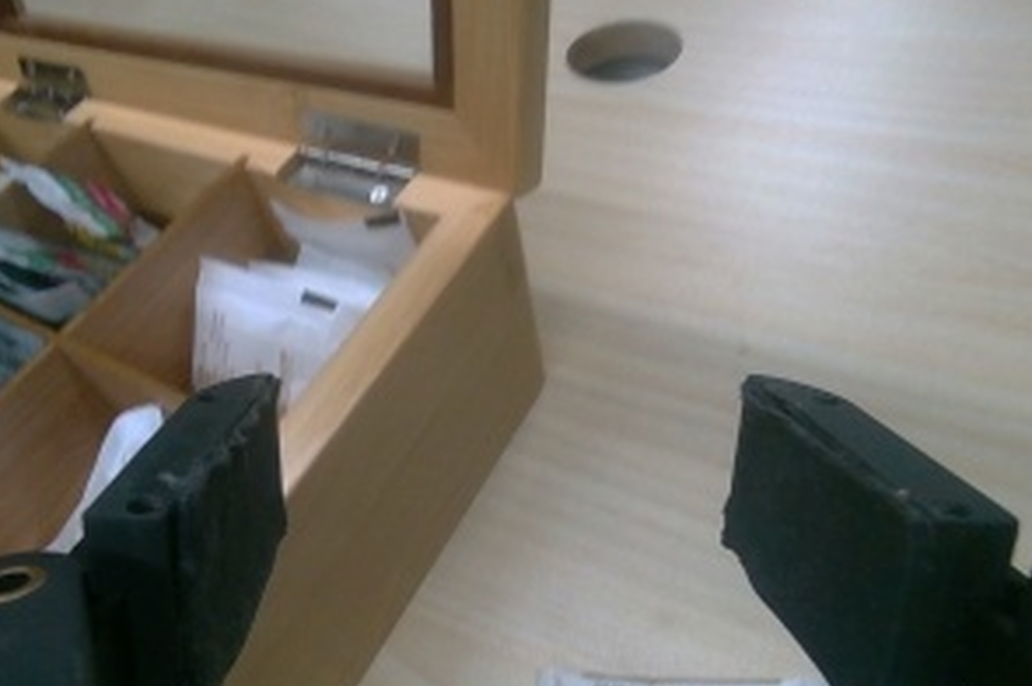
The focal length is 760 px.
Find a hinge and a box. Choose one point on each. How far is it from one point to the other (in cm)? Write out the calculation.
Hinge: pixel (358, 155), depth ~ 19.9 cm
Box: pixel (243, 117), depth ~ 21.6 cm
Difference across the image ~ 3.8 cm
Depth difference = 21.6 - 19.9 = 1.7 cm
Total distance = sqrt(difference across the image**2 + depth difference**2) = sqrt(3.8**2 + 1.7**2) = 4.2 cm
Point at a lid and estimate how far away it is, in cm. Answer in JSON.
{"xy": [264, 43], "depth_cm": 20.8}
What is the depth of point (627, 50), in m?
0.345
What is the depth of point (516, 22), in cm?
15.8
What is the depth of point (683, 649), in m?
0.180
